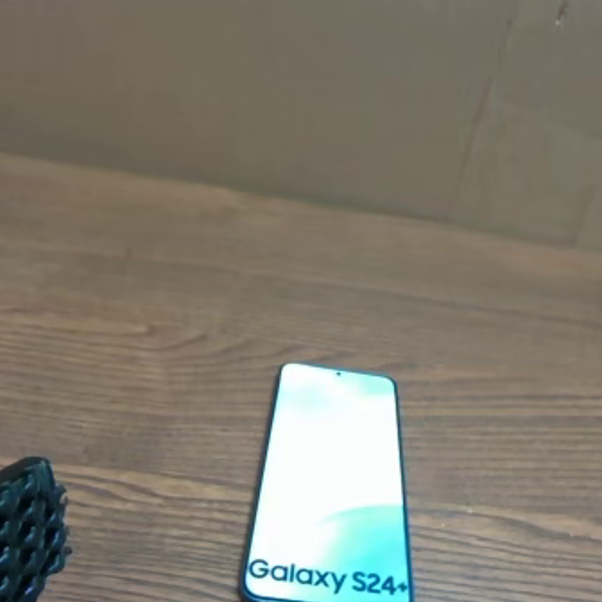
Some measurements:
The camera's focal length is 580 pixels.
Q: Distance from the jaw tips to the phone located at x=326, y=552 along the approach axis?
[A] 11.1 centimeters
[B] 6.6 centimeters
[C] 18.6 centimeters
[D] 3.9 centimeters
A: A
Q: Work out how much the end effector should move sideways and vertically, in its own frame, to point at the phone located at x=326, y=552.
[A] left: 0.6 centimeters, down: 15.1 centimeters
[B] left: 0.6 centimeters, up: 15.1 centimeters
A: A
